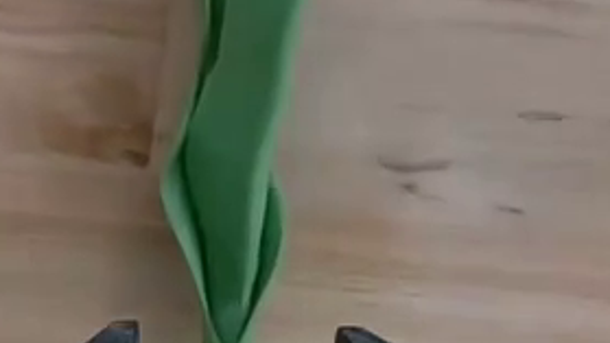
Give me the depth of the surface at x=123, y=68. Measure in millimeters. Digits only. 122
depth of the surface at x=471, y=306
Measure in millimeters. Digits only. 147
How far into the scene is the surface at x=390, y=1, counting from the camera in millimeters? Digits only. 134
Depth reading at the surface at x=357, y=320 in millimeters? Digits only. 141
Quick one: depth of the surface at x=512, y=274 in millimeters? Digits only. 148
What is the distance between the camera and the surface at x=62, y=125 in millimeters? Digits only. 121
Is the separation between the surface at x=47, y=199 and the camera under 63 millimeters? No
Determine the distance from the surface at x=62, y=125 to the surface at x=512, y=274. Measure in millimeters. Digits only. 92
